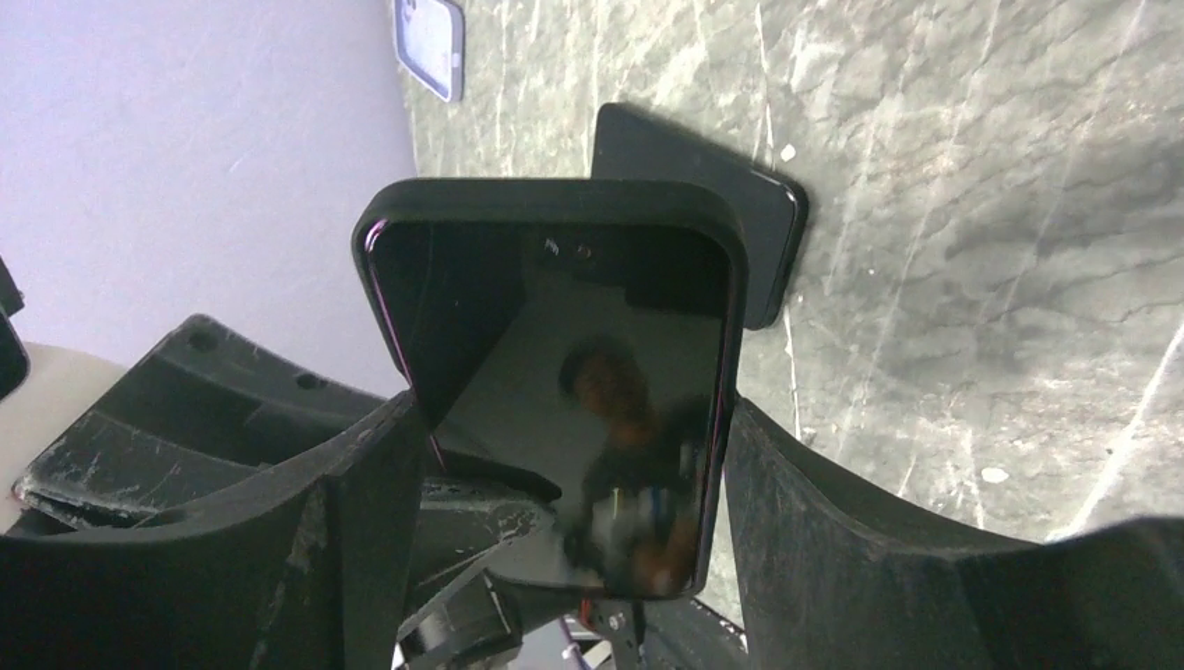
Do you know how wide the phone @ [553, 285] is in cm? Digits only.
7.3
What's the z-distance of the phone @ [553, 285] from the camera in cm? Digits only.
11.7
